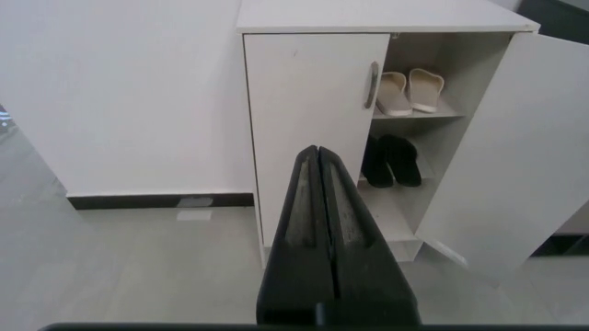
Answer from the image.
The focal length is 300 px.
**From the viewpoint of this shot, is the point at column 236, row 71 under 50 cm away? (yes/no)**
No

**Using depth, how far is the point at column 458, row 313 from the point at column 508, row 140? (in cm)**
About 59.7 cm.

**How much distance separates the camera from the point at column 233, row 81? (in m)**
I'd estimate 0.841 m.

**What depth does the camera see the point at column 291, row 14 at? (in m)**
Looks like 0.566 m.

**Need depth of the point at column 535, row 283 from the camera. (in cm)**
About 102.5 cm.

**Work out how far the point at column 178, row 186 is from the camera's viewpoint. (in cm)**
109.9 cm or so.

